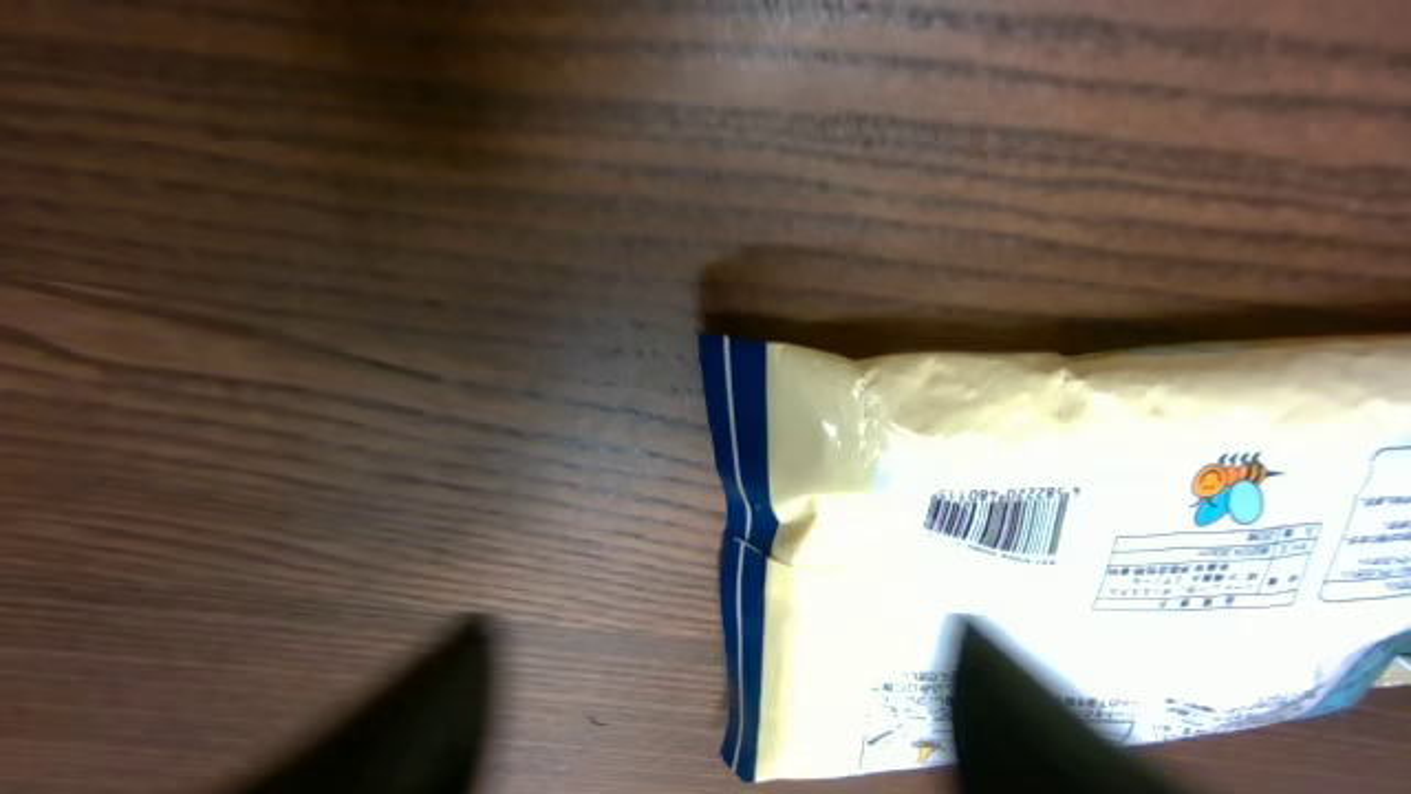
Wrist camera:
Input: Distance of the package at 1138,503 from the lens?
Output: It's roughly 13.4 cm from the lens.
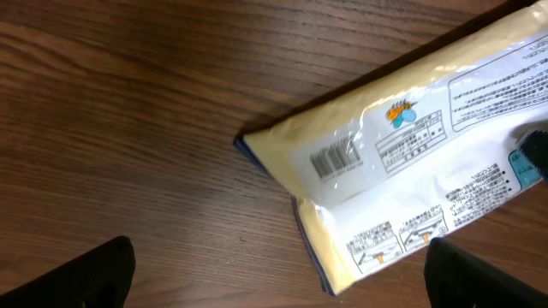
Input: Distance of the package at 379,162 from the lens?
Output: It's roughly 16.6 cm from the lens.
